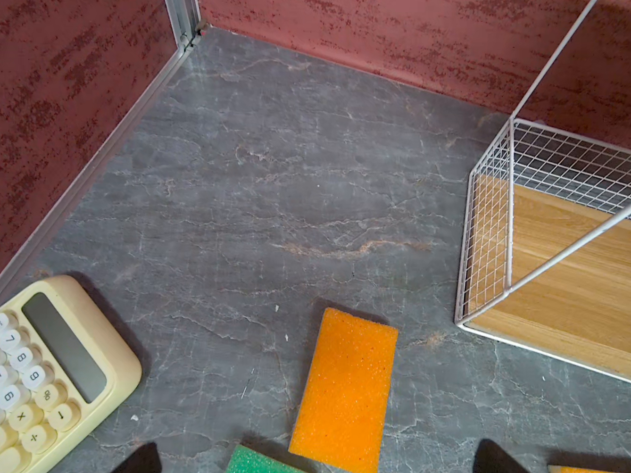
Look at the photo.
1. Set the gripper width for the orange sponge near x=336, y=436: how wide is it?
6.8 centimetres
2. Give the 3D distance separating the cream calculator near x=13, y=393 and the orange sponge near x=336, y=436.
I get 24.4 centimetres.
